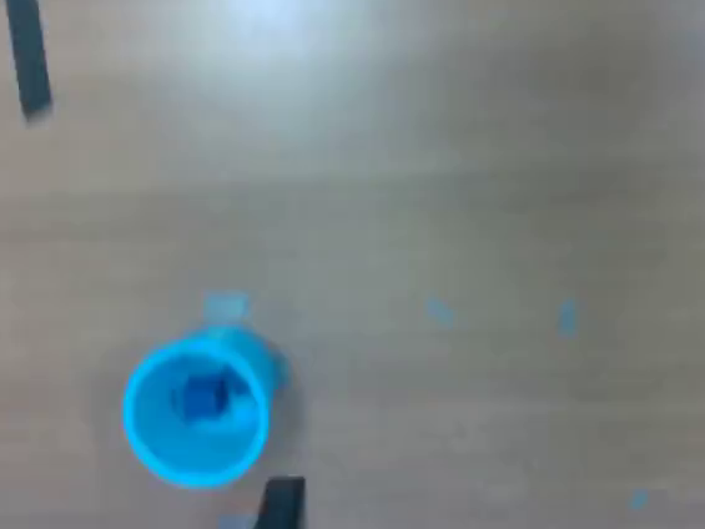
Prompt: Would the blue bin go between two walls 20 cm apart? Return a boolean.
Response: True

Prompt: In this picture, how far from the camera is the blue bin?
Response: About 55.6 cm.

